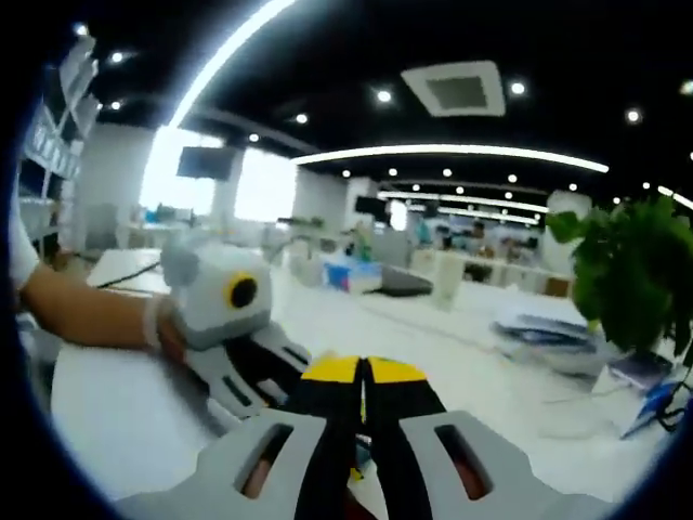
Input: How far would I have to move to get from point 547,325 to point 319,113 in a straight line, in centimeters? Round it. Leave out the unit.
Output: 400
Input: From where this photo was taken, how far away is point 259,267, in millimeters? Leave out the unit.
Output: 148
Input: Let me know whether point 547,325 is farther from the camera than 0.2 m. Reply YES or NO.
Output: YES.
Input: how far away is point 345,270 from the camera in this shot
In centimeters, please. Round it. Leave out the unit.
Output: 57
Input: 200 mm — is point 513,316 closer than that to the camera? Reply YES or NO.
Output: NO.
